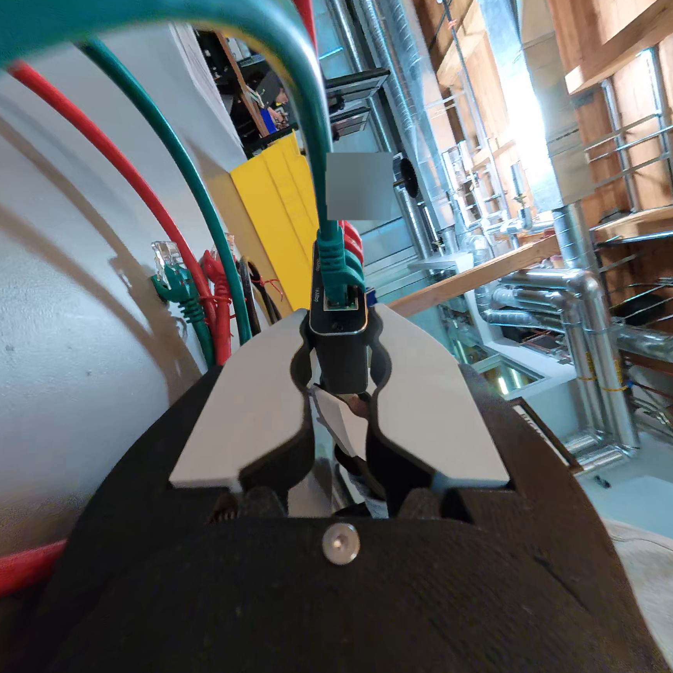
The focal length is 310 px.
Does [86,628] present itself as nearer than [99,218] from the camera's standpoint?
Yes

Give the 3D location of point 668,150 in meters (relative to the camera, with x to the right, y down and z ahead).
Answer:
(2.438, -1.380, 2.196)

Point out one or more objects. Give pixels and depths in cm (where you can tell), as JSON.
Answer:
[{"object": "small dark switch", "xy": [339, 345], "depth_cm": 11.9}, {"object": "green ethernet cord", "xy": [334, 264]}, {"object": "red cord", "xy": [352, 236]}]

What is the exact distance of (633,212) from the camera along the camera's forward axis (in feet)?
8.685

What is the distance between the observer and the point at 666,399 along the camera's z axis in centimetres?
275.0

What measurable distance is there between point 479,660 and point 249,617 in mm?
30

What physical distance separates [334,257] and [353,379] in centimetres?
6.1

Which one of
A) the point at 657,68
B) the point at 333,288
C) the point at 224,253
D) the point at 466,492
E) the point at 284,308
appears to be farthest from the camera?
the point at 657,68

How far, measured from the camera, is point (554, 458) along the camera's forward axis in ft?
0.217

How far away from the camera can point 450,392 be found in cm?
8.3

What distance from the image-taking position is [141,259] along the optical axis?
14.7 cm

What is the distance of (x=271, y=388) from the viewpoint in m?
0.086

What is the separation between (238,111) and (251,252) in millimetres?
3751

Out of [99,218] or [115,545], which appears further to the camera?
[99,218]

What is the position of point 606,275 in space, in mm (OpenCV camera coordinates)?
(2599, -602, 2926)

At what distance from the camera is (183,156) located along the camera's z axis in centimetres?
12.8

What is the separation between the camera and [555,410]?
305.4 centimetres

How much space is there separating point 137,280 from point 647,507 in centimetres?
345.2
